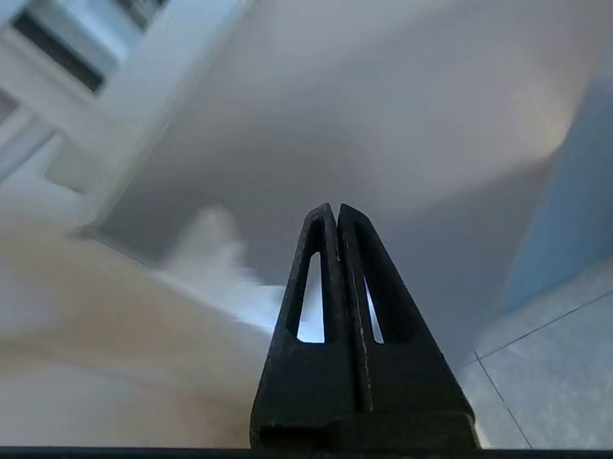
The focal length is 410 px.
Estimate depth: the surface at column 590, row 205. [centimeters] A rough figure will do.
It's 99 centimeters away.
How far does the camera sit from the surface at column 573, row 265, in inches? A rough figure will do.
I'd say 45 inches.
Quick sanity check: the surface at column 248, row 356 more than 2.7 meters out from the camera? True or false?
false
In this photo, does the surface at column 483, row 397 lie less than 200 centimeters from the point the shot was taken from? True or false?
true
